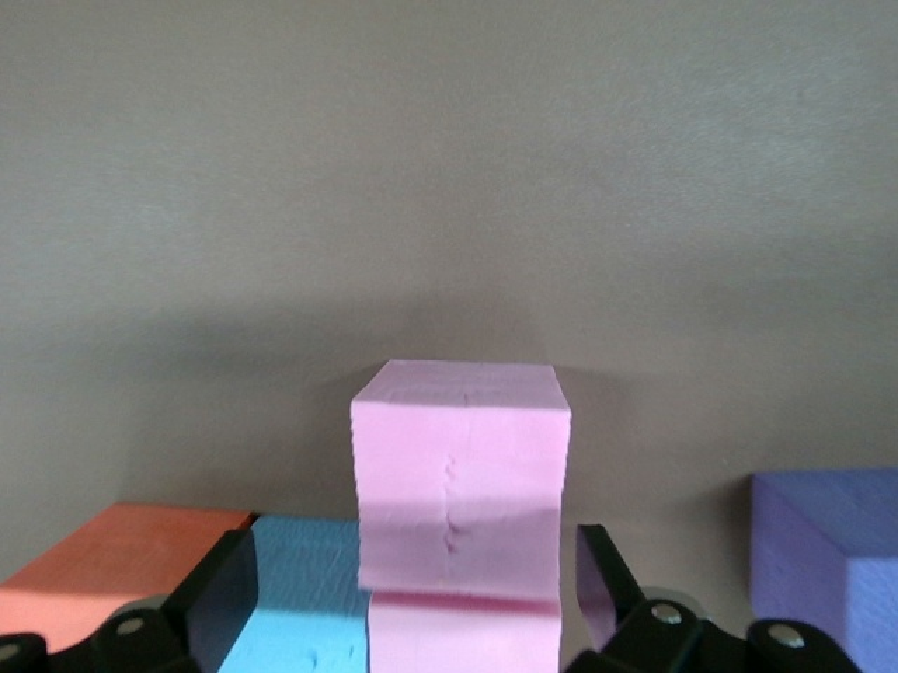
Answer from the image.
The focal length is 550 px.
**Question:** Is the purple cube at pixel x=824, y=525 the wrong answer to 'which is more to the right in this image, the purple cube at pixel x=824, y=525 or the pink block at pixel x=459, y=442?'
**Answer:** no

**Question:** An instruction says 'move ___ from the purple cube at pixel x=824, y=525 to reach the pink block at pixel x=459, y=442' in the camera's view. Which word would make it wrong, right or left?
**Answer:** right

